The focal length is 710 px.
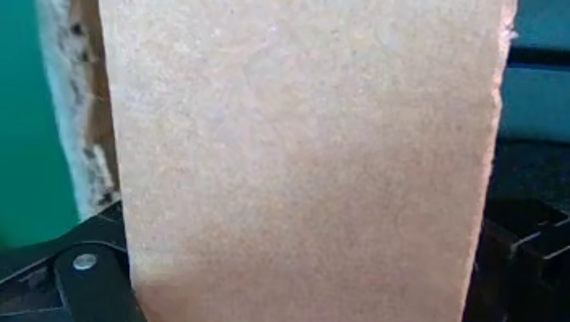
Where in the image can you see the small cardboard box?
(308,73)

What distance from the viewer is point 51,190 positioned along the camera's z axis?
1.05 m

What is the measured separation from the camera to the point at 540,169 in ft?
0.98

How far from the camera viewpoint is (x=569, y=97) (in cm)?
30.9

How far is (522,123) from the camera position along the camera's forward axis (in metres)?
0.32
